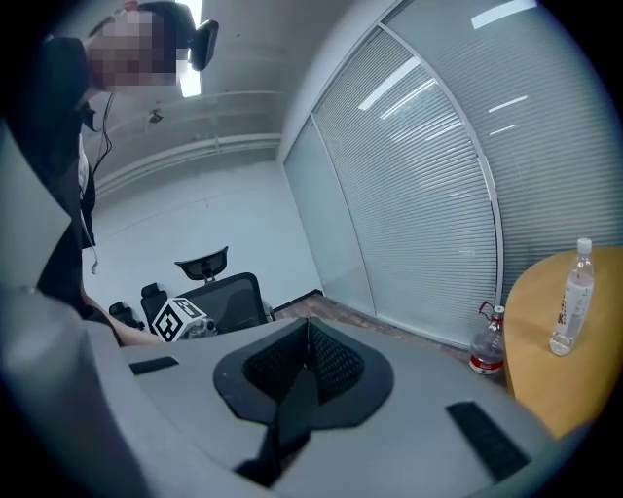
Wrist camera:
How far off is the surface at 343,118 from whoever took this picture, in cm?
106.1
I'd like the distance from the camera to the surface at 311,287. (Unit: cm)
265.2
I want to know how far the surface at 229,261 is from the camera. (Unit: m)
2.214
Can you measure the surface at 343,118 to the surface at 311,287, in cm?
249.6
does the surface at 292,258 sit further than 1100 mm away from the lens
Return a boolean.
true
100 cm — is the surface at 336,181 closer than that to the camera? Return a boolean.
false
